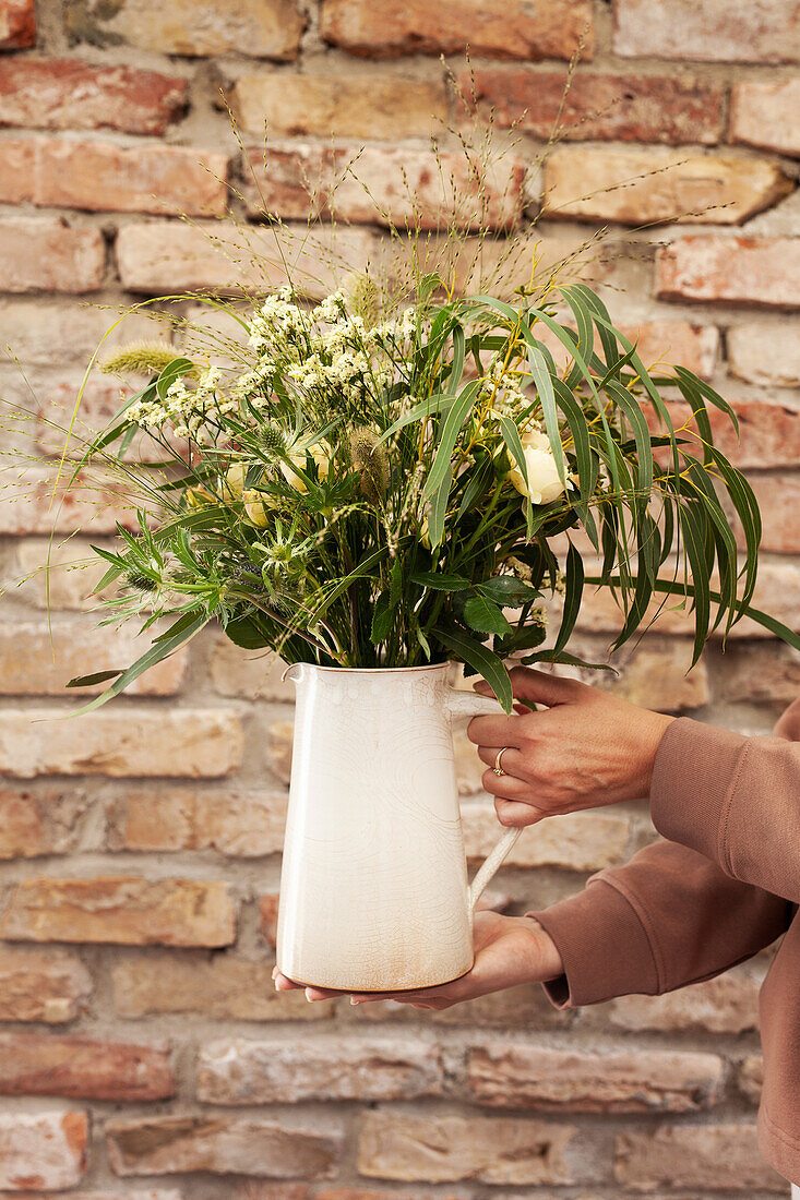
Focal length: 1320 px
- the white ceramic jug @ (379, 830) width, estimated: 150 mm
- approx. length of the red brick @ (386, 188): 249 mm
- farther from viewpoint the red brick @ (386, 188) vs the white ceramic jug @ (379, 830): the red brick
